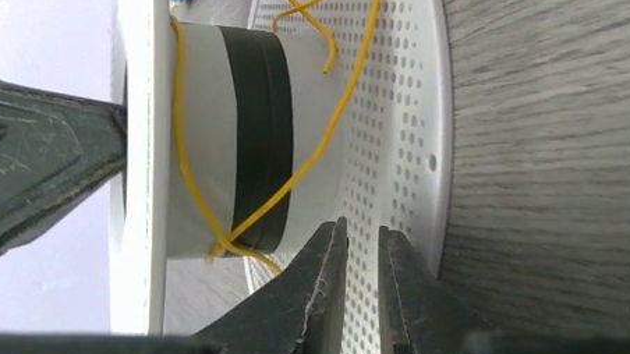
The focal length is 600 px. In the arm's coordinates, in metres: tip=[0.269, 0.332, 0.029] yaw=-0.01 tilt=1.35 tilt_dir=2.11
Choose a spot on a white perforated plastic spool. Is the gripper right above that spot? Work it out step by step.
White perforated plastic spool: at (395, 186)
Going straight down, the gripper lands at: (359, 243)
Gap right in the picture ≈ -0.005 m, after correcting for the viewing angle (in raw pixels, the point is right of the landing spot)
Gap up in the picture ≈ 0.015 m
Picture right, in the arm's axes = (cos(yaw), sin(yaw)) = (cos(-0.01), sin(-0.01)) = (1.000, -0.010)
Picture up, in the arm's axes = (-sin(yaw), cos(yaw)) = (0.010, 1.000)
Move = gap right * picture right + gap up * picture up = -0.005 * (1.000, -0.010) + 0.015 * (0.010, 1.000) = (-0.005, 0.015) m
New position = tip + move = (0.269, 0.332) + (-0.005, 0.015) = (0.264, 0.347) m
Length of the move = sqrt((-0.005)^2 + 0.015^2) = 0.016 m
Lined up (within 0.02 m)? 0.016 < 0.02, so yes
